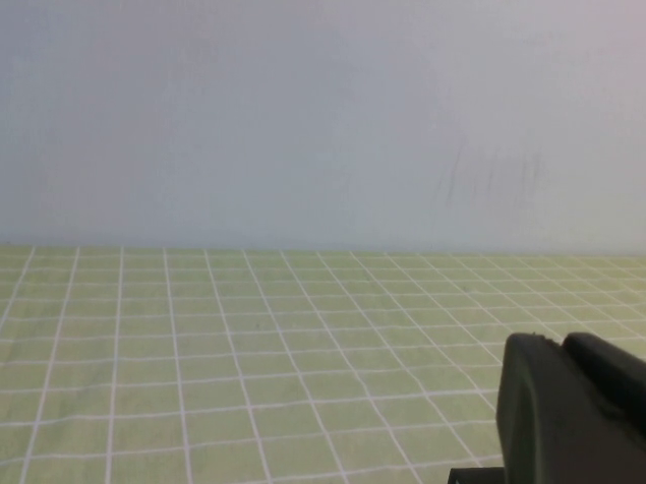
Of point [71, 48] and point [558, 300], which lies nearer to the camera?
Point [71, 48], I think.
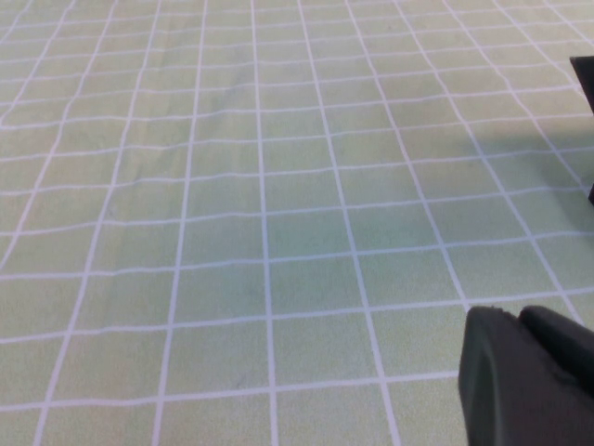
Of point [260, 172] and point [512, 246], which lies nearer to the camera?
Point [512, 246], I think.
